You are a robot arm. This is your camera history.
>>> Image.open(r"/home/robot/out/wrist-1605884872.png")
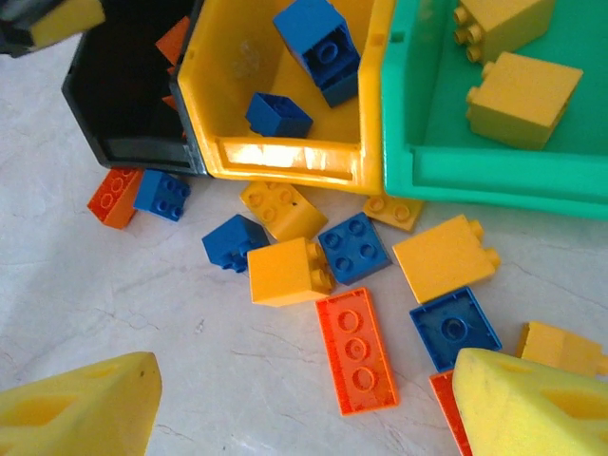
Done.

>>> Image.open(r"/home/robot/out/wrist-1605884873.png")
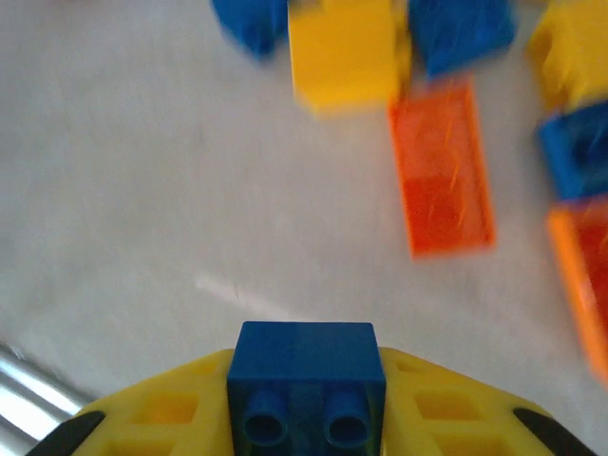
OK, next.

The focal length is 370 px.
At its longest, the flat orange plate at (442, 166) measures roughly six centimetres.
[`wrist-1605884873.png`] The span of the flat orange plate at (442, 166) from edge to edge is three centimetres.
